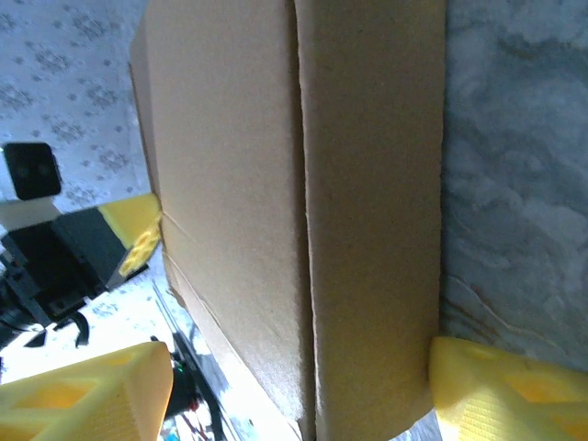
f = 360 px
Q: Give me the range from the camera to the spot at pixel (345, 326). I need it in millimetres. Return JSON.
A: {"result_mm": 85}
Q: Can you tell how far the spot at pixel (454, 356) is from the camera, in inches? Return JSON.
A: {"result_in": 3.1}
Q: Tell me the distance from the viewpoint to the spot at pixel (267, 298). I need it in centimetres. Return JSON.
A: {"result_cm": 10.5}
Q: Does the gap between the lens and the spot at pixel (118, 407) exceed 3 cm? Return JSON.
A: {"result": true}
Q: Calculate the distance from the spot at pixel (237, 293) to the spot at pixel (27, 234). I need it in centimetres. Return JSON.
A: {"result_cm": 19.2}
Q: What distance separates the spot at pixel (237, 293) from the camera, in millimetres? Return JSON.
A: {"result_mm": 132}
